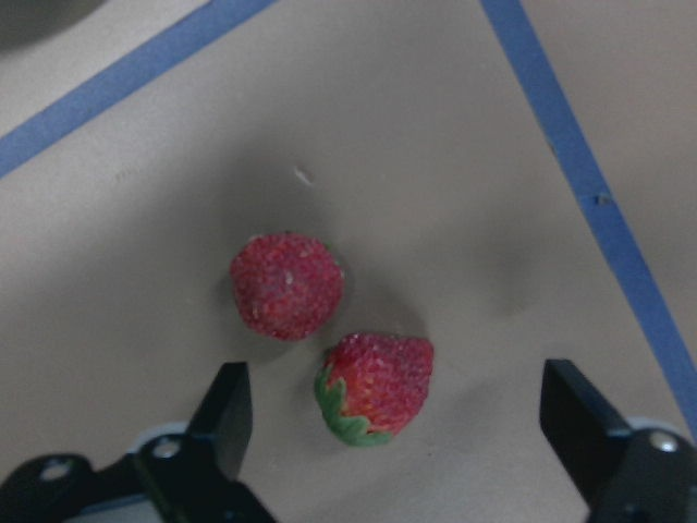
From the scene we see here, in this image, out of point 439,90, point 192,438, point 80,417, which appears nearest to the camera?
point 192,438

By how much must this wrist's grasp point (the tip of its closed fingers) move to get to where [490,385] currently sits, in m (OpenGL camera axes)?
(0.032, -0.002, -0.006)

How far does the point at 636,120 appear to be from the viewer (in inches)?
5.77

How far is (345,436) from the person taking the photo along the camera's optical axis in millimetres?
141

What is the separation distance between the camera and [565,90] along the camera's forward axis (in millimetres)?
146

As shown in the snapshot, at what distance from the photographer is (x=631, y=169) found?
0.149 m

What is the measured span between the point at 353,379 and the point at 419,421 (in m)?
0.042

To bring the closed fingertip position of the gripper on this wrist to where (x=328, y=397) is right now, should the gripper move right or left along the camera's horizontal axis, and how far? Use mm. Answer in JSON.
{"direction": "left", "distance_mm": 20}

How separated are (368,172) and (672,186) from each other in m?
0.090

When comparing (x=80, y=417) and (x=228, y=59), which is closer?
(x=228, y=59)

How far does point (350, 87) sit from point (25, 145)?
100mm

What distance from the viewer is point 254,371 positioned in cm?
16.7

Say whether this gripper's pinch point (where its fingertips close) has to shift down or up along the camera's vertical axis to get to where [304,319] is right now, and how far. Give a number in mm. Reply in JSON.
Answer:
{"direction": "up", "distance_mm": 23}

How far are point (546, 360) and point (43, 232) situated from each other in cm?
15.9

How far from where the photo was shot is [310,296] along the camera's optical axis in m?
0.133

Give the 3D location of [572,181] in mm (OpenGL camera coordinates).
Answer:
(64, 23, -151)

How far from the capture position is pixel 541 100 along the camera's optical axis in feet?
0.480

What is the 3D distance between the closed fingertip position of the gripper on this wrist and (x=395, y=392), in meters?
0.021

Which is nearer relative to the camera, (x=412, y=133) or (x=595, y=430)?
(x=595, y=430)

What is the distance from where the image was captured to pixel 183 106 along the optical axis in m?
0.150

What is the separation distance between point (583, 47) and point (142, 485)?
5.99 inches

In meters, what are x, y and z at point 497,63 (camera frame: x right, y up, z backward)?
(0.040, 0.056, -0.145)

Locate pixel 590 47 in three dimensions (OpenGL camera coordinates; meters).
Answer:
(0.066, 0.060, -0.143)

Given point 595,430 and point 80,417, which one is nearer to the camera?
point 595,430

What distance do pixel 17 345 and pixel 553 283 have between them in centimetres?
17.5

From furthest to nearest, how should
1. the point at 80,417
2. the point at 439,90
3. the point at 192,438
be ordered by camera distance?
the point at 80,417
the point at 439,90
the point at 192,438

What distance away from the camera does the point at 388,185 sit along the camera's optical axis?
0.153 meters
